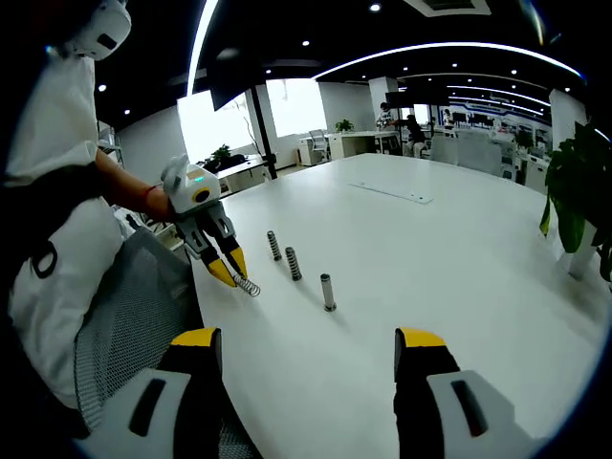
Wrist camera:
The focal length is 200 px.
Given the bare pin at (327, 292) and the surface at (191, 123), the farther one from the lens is the surface at (191, 123).
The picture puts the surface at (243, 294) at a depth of 12 inches.
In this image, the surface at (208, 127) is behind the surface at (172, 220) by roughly 134 inches.
